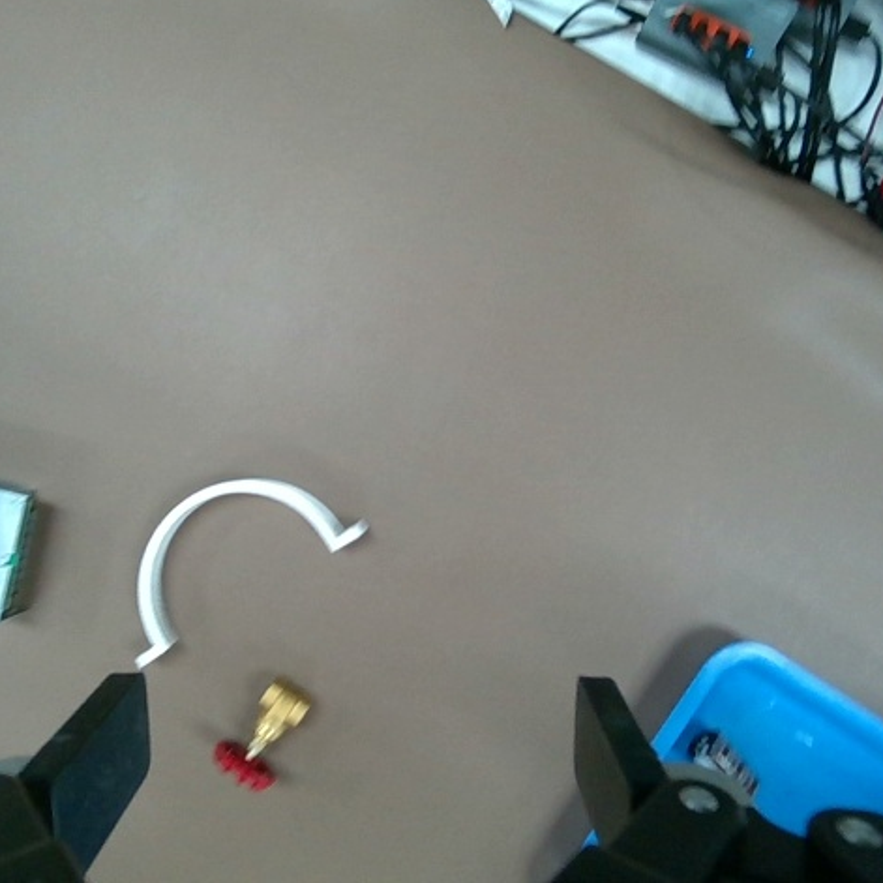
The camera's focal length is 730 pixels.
> How far left or right should I steer the arm to line up with the white curved clamp located at x=152, y=612 (inches)?
left: 7.2
> how far in front of the tool tip is the white curved clamp located at x=152, y=612, along the approach
I need it in inches. Number only.
14.8
